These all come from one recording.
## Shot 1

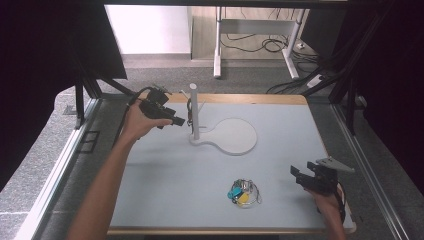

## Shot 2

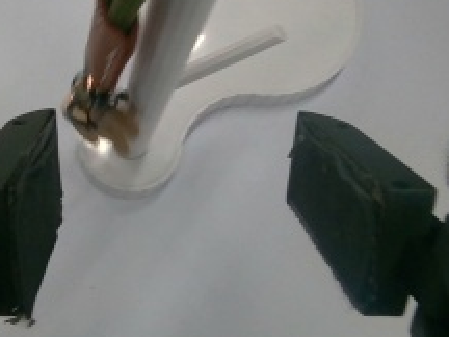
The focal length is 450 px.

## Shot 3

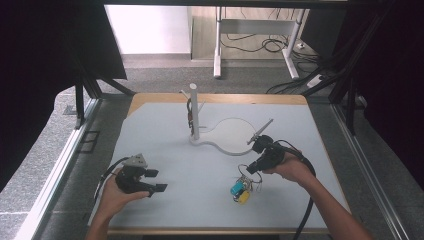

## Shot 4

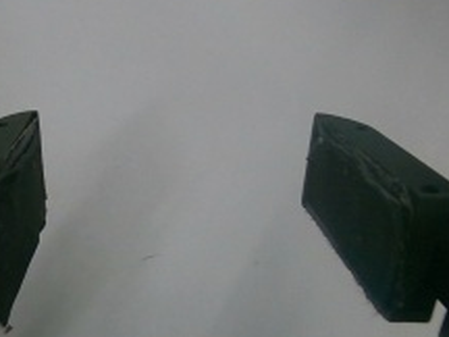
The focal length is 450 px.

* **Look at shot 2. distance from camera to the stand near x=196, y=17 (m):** 0.139
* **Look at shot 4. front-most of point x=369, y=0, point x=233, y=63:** point x=233, y=63
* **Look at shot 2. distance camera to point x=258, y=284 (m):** 0.265
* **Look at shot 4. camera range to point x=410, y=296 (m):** 0.083
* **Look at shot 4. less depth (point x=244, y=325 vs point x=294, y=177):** point x=244, y=325
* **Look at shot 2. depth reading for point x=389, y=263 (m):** 0.086
